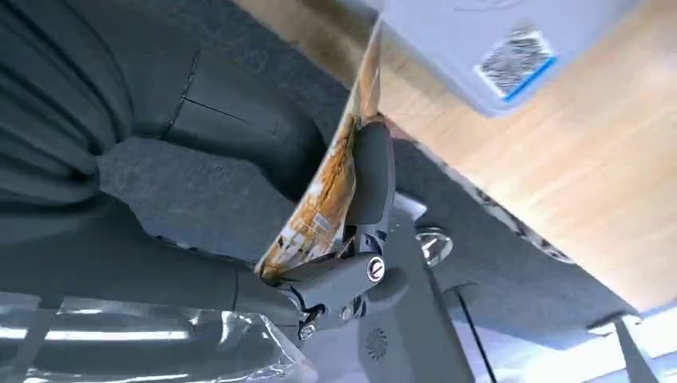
Q1. How do the QR label at (515, 59) and the surface at (613, 321) compare, which is closer to the camera?
A1. Going with the QR label at (515, 59).

Q2. In three-dimensional space, how far apart are the QR label at (515, 59) and the surface at (643, 31) in millimeters?
A2. I get 89 mm.

Q3. The surface at (566, 326) closer than the surface at (439, 26)? Reply YES or NO.
A3. NO.

Q4. Straight-line distance, the surface at (227, 203) to the surface at (623, 203) in millimeters?
A4. Somewhere around 1186 mm.

Q5. What is the depth value of the surface at (227, 203) in millimeters?
A5. Approximately 1266 mm.

Q6. Can you tell how far the surface at (623, 203) is from the camera in millimeters?
A6. 256 mm or so.

Q7. Tell me the distance between the surface at (439, 26) and the surface at (566, 326). Give it in millimeters.
A7. Approximately 3669 mm.

Q8. which one closer to camera, the surface at (643, 31) or the surface at (469, 296)?
A8. Looks like the surface at (643, 31).

